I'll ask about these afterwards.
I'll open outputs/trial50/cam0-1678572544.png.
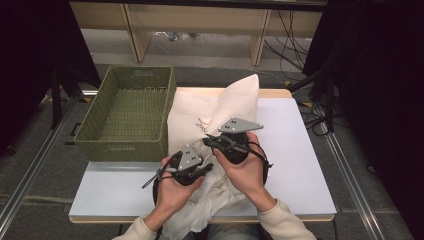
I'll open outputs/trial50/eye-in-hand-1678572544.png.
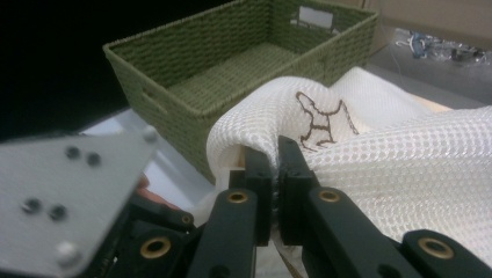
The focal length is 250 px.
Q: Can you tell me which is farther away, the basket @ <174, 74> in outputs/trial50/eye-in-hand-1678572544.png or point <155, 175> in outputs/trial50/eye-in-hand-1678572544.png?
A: The basket @ <174, 74> in outputs/trial50/eye-in-hand-1678572544.png.
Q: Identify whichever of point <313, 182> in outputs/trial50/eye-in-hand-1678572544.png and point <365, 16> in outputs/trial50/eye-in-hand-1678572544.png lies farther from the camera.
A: Point <365, 16> in outputs/trial50/eye-in-hand-1678572544.png.
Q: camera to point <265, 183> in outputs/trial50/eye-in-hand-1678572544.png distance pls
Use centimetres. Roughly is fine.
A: 8 cm.
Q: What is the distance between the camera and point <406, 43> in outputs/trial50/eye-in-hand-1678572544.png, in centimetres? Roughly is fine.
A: 177 cm.
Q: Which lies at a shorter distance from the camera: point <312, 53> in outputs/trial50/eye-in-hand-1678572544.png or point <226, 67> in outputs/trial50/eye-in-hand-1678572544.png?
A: Point <312, 53> in outputs/trial50/eye-in-hand-1678572544.png.
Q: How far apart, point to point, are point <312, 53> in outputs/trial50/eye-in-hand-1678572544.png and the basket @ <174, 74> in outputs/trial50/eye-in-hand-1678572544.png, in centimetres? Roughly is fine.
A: 27 cm.
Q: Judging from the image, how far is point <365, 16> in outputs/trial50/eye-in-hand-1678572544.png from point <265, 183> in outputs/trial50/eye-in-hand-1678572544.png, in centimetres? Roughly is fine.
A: 46 cm.
